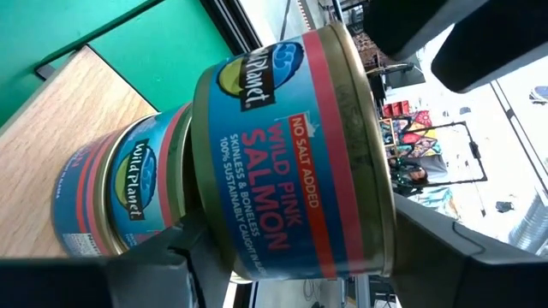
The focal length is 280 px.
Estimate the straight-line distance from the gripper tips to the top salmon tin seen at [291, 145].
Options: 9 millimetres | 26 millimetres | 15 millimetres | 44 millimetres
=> 44 millimetres
